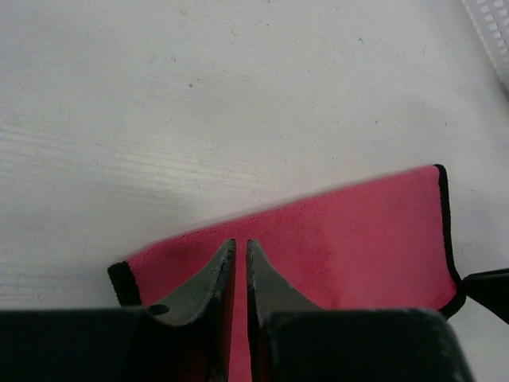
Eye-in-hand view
The gap between the jaw tips and the red towel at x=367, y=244 is about 140 millimetres.
